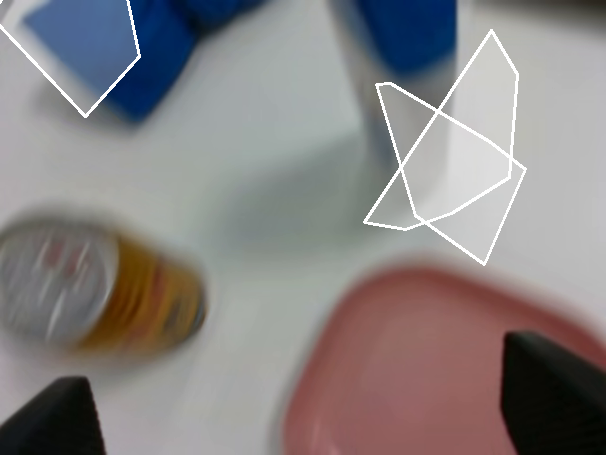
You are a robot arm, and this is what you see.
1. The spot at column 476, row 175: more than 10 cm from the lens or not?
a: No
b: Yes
b
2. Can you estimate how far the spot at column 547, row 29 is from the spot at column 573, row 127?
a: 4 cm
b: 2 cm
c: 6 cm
c
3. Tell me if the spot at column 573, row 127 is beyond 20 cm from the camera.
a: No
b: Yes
b
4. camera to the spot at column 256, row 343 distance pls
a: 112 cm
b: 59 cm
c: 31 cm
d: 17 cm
c
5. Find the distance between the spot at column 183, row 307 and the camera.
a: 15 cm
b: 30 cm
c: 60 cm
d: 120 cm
b
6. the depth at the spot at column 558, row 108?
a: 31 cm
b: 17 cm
a
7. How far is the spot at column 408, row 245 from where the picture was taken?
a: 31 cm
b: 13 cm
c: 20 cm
a
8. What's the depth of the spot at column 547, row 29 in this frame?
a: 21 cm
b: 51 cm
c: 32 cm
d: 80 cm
c
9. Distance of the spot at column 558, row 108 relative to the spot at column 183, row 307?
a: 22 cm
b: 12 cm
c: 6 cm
a
